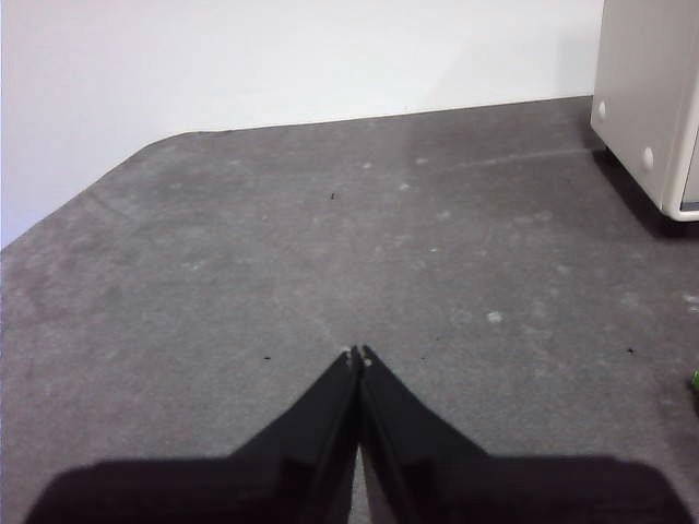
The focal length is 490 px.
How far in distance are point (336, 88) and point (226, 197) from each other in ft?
0.917

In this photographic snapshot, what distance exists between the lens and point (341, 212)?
19.62 inches

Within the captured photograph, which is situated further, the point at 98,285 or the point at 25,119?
the point at 25,119

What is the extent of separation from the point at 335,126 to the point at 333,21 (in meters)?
0.142

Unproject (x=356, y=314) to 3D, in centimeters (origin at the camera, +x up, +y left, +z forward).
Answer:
(-3.8, 0.1, 35.5)

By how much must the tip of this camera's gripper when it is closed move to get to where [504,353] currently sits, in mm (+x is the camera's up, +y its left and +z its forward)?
(-26, -89, 181)

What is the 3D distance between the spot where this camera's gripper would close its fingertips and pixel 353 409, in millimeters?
16

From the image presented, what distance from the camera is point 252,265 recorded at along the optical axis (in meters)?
0.434

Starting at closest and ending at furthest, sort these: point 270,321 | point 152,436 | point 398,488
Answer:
point 398,488, point 152,436, point 270,321

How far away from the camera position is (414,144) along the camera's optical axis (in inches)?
24.98

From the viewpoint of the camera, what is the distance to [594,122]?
50.6 cm

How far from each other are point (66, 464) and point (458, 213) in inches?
13.94

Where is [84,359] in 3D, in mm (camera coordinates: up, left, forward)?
(-69, 194, 354)

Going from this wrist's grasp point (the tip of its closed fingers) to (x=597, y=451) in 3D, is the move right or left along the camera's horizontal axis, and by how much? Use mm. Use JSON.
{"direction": "right", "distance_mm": 115}

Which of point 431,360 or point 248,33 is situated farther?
point 248,33

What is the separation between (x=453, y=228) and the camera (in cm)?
44.0

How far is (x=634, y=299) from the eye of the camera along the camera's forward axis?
32.9 centimetres

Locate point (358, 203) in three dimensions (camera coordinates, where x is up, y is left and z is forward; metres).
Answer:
(0.061, -0.001, 0.510)

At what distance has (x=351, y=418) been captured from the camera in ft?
0.350

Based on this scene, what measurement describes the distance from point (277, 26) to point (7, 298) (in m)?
0.493

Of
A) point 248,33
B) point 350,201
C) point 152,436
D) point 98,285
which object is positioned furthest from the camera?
point 248,33

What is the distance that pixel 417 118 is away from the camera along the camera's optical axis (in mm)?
729

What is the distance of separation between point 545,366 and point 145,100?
72.0 centimetres

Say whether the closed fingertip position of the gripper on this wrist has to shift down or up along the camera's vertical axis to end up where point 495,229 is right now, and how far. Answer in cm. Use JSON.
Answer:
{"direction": "up", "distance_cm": 5.8}

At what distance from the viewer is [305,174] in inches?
23.60

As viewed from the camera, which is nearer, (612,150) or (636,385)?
(636,385)

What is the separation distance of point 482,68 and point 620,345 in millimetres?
529
